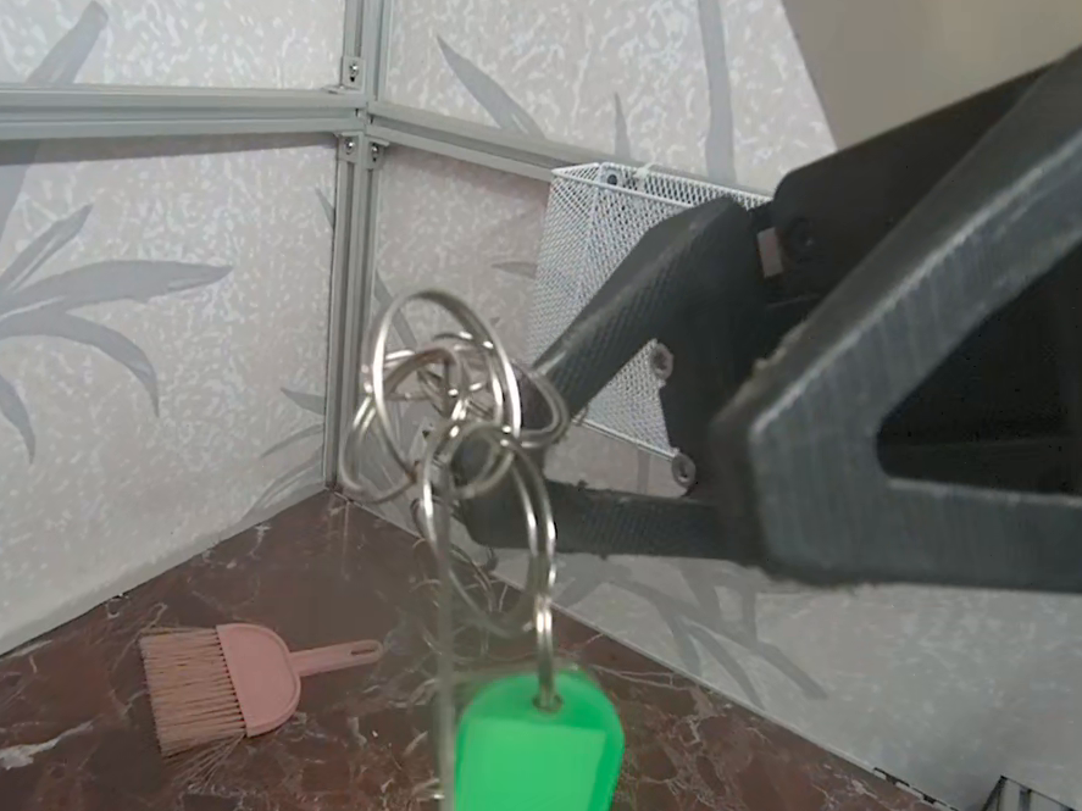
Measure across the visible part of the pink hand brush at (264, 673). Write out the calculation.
Real span ≈ 19.1 cm
Edges: (151, 695), (380, 651)
Span in the image = √((380 - 151)² + (695 - 651)²) = 233 px
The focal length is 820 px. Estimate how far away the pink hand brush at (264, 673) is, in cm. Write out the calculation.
Depth = focal length × real span / span in the image = 820 × 19.1 / 233 = 67.2 cm
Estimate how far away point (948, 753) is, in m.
0.720
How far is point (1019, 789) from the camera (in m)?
0.686
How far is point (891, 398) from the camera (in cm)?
8.1
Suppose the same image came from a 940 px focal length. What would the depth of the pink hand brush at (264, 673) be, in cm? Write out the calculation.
Depth = focal length × real span / span in the image = 940 × 19.1 / 233 = 77.1 cm
